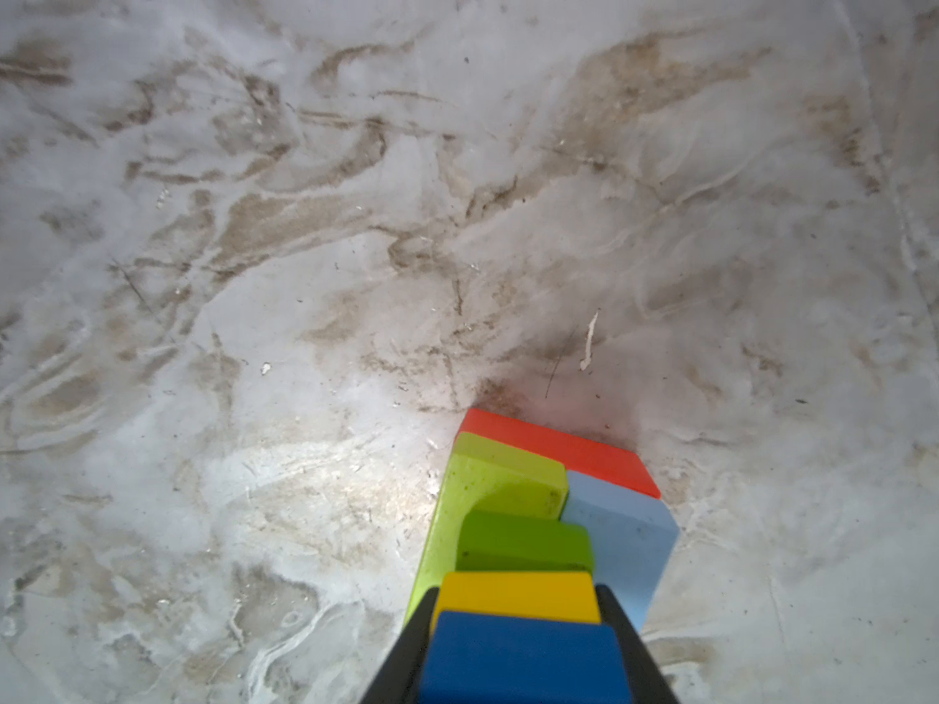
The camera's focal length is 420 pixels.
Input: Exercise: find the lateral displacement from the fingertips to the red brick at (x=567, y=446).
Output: Right 17 millimetres.
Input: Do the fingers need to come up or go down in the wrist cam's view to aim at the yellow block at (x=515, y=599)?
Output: Up.
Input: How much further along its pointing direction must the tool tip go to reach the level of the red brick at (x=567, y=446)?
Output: About 45 millimetres.
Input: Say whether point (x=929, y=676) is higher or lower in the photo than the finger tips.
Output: Lower.
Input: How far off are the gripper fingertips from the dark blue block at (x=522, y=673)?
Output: About 34 millimetres.
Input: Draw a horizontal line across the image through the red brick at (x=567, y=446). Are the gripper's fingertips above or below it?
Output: Below.
